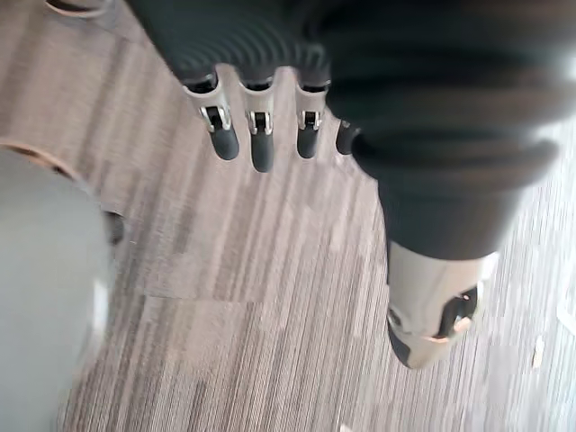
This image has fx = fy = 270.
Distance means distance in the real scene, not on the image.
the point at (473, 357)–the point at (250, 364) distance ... 45.1 inches
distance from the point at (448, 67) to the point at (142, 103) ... 23.6 inches
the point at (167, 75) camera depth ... 21.6 inches
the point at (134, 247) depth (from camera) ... 20.8 inches
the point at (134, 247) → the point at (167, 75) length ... 13.7 inches
